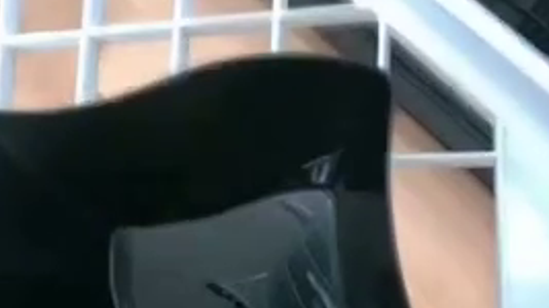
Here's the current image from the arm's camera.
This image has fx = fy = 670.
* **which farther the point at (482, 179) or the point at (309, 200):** the point at (482, 179)
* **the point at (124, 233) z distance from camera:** 5.5 inches
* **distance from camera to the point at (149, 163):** 5.4 inches
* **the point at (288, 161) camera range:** 5.4 inches
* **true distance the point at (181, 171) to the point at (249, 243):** 0.8 inches
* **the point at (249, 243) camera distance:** 5.3 inches
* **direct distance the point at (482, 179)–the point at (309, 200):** 6.3 inches
